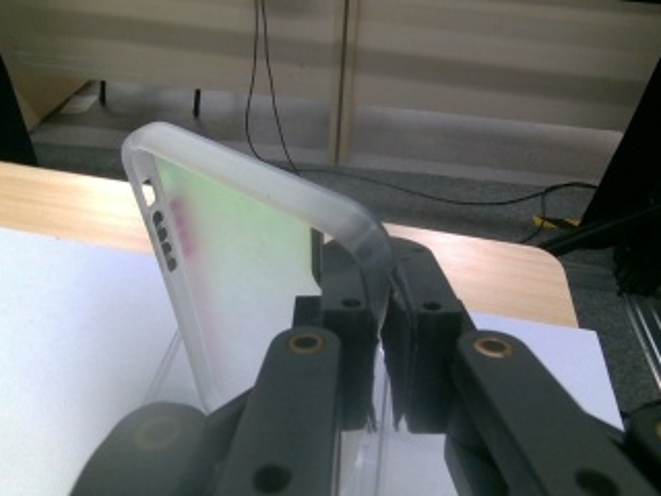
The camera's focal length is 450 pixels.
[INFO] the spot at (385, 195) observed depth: 5.0 feet.
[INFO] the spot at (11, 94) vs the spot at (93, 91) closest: The spot at (11, 94).
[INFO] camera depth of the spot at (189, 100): 6.3 feet.
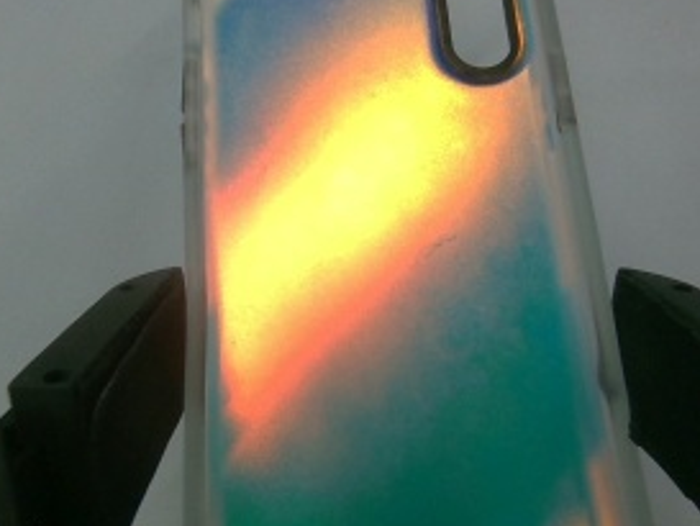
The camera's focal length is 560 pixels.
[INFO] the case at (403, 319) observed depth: 0.3 feet.
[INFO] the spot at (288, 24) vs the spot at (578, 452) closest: The spot at (578, 452).
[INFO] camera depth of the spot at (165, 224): 0.5 feet.
